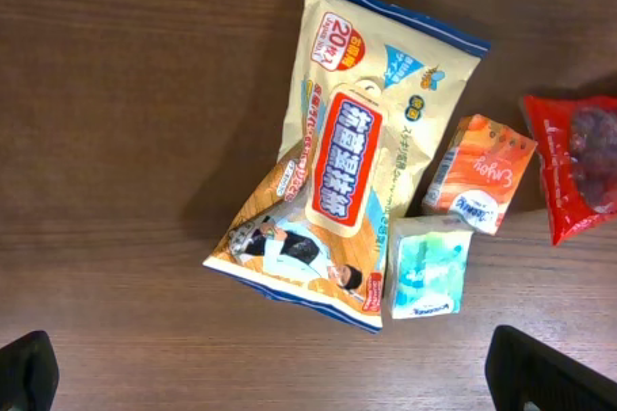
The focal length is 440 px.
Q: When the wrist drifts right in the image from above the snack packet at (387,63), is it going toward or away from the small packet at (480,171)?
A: Toward
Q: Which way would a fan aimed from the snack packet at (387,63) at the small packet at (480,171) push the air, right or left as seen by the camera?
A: Right
